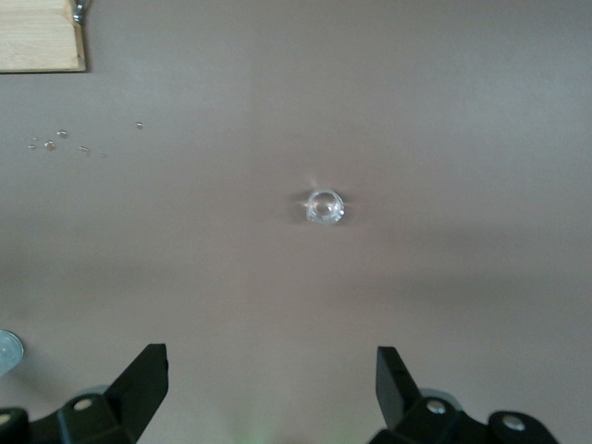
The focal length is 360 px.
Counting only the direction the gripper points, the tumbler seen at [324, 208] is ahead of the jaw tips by 385 millimetres.
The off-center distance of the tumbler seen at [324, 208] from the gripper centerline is 53 millimetres to the right.
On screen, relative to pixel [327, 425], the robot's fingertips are higher.
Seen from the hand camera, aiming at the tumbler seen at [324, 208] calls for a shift up.
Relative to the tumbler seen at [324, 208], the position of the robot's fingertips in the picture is lower.
